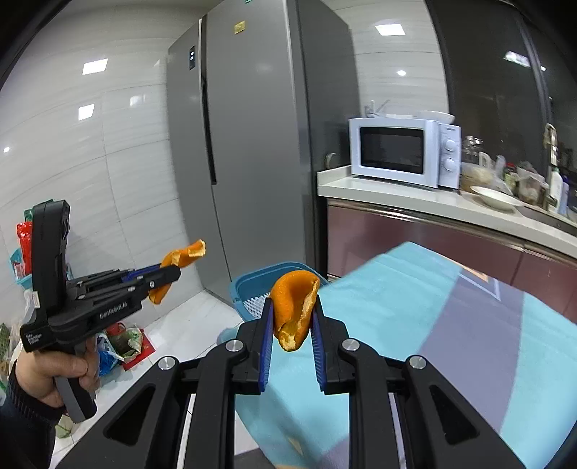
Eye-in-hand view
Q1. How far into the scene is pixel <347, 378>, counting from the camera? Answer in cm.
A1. That's 6.4 cm.

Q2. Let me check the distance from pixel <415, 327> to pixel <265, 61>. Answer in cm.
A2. Best guess: 87.9 cm.

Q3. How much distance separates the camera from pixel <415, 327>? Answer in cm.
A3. Depth: 27.0 cm.

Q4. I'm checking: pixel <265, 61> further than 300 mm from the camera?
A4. Yes.

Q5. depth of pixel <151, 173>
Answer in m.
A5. 1.078 m or so.

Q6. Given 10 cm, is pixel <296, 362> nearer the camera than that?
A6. No.

